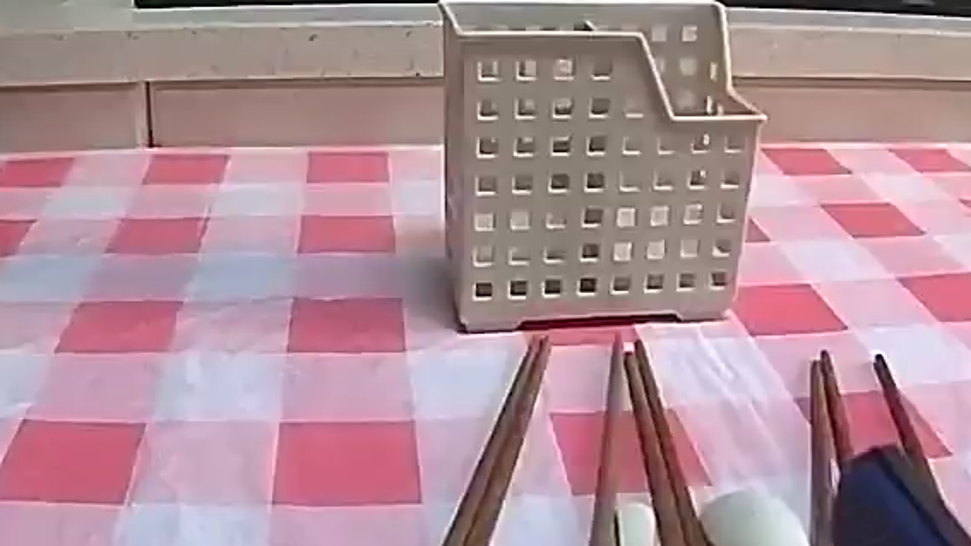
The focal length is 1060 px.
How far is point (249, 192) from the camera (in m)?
0.688
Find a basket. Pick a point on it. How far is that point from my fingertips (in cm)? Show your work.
Where the fingertips would meet: at (397, 444), depth ≈ 13.1 cm
Basket: at (596, 142), depth ≈ 48.3 cm
Forward = object depth − fingertip depth = 48.3 − 13.1 = 35.2 cm
Right of the fingertips ≈ 9.1 cm
Down from the fingertips ≈ -4.7 cm
Straight-line distance = √(forward² + right² + down²) = √(35.2² + 9.1² + (-4.7)²) = 36.7 cm
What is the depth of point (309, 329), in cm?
51.5
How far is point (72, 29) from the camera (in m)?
0.736
